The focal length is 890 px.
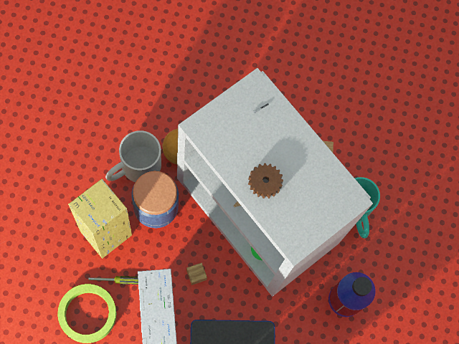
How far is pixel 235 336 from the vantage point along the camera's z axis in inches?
61.10

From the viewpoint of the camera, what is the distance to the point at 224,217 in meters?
1.602

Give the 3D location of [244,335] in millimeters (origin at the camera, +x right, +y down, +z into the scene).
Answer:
(26, 285, 1554)

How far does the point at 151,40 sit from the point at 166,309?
2.025ft

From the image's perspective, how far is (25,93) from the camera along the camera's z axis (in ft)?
5.464

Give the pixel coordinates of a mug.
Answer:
(137,156)

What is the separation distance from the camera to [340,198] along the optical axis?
1340 millimetres

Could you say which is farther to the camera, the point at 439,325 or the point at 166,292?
the point at 439,325

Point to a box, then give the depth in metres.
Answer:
(101, 218), 1.405 metres

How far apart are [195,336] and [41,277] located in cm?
29.1

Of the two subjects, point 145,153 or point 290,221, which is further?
point 145,153

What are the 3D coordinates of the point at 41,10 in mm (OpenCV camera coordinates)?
(-362, -312, 1716)

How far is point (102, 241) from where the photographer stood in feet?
4.857

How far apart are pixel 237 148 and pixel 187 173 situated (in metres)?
0.241

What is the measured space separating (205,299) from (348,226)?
32.3cm

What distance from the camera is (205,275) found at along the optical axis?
5.115ft

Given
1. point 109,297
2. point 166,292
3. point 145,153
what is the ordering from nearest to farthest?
point 166,292 < point 109,297 < point 145,153

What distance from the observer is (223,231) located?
5.232 feet

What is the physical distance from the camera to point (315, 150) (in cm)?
136.0
